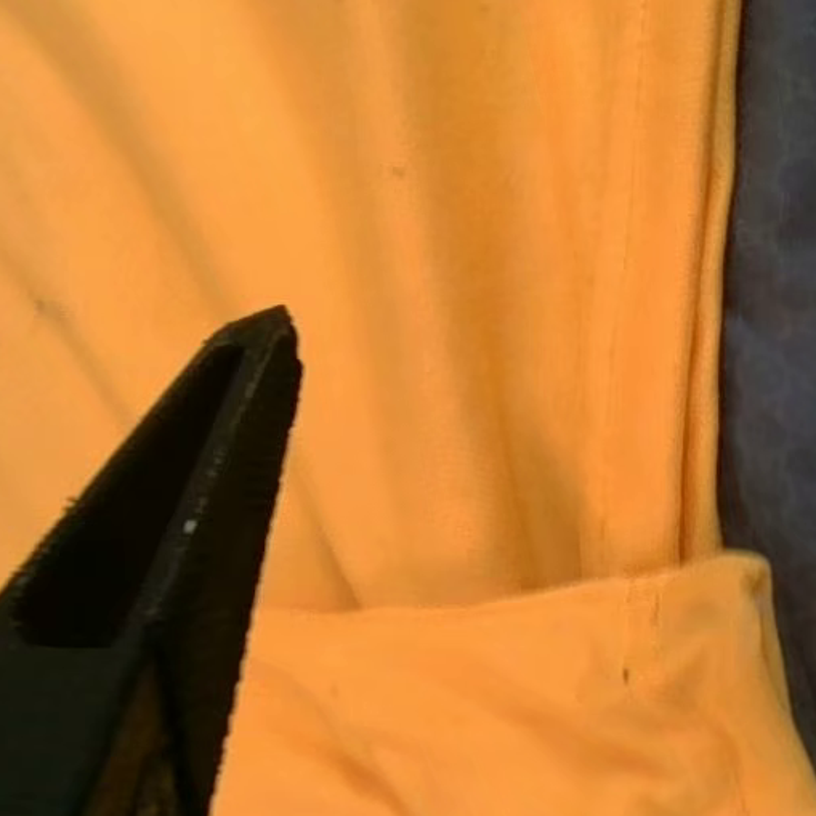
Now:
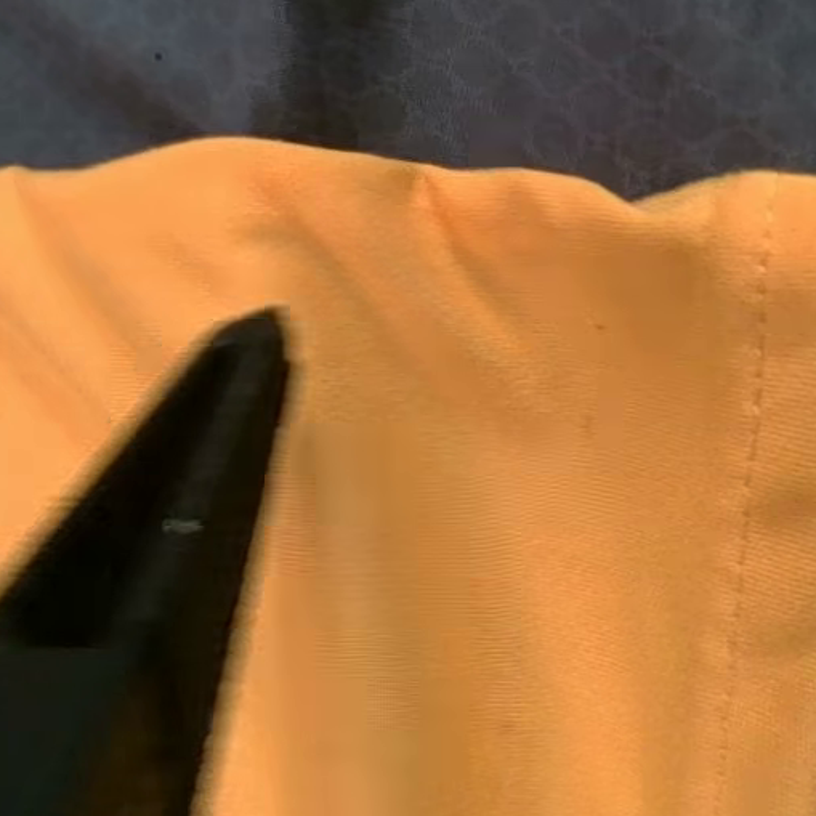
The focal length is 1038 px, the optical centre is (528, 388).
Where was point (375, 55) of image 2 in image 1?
out of view
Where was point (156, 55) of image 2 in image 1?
out of view
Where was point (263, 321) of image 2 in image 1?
on the gripper
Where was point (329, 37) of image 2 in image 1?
out of view
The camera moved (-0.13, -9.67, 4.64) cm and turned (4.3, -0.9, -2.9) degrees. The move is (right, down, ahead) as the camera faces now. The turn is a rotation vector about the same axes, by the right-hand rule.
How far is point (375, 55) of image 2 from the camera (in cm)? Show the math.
In image 1: out of view, so can't triangulate
Estimated depth ≈ 14.1 cm
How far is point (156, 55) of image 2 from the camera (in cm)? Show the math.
In image 1: out of view, so can't triangulate
Estimated depth ≈ 15.9 cm
